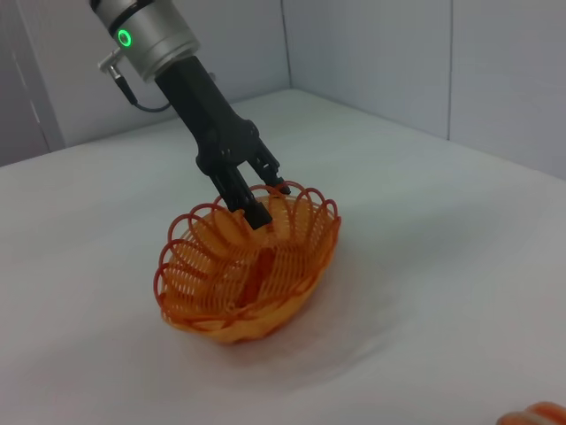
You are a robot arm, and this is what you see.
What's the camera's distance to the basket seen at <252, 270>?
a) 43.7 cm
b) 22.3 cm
a) 43.7 cm

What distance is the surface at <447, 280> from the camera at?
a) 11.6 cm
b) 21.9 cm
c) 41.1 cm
c) 41.1 cm

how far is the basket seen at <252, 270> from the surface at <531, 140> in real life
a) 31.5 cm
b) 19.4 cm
a) 31.5 cm

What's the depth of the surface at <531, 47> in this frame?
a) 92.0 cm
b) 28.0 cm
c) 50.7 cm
c) 50.7 cm

